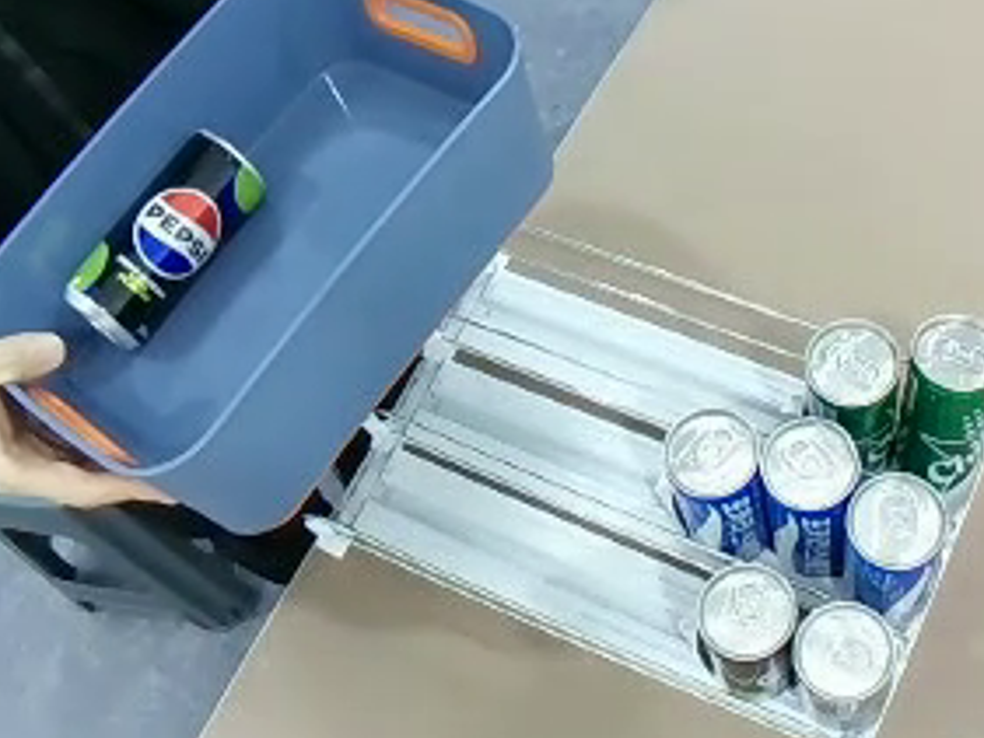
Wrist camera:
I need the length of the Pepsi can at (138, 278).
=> 11.8 cm
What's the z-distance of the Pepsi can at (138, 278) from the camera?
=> 61.5 cm
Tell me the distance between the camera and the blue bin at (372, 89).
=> 69.7 cm
